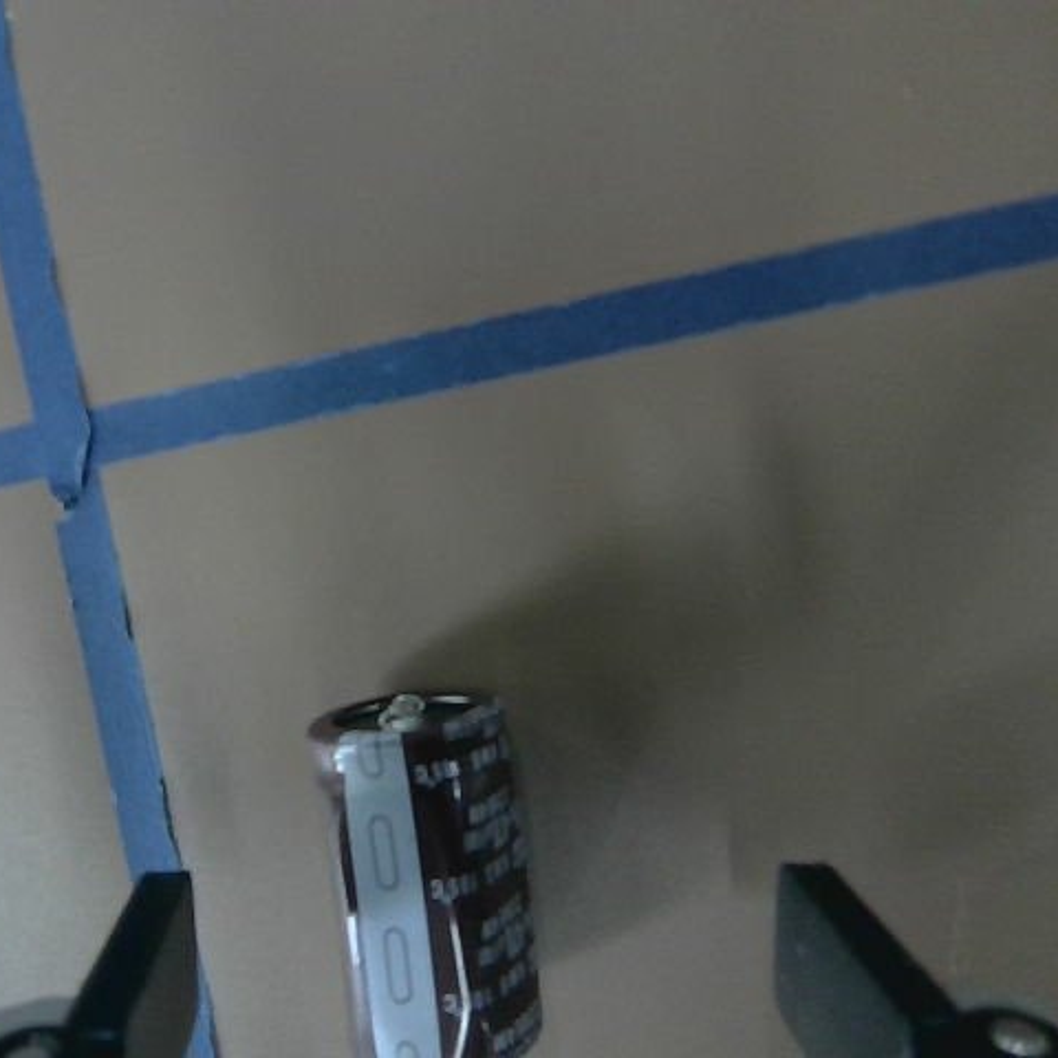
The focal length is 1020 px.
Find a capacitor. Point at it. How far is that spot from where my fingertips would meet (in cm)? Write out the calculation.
Where the fingertips would meet: at (477, 898), depth ≈ 16.0 cm
Capacitor: at (415, 765), depth ≈ 14.1 cm
Forward = object depth − fingertip depth = 14.1 − 16.0 = -1.9 cm
Right of the fingertips ≈ -1.0 cm
Down from the fingertips ≈ -2.5 cm
Total distance = √(forward² + right² + down²) = √((-1.9)² + (-1.0)² + (-2.5)²) = 3.3 cm
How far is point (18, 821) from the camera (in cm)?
18.2
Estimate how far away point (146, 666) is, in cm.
17.7
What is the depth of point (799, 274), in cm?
15.8
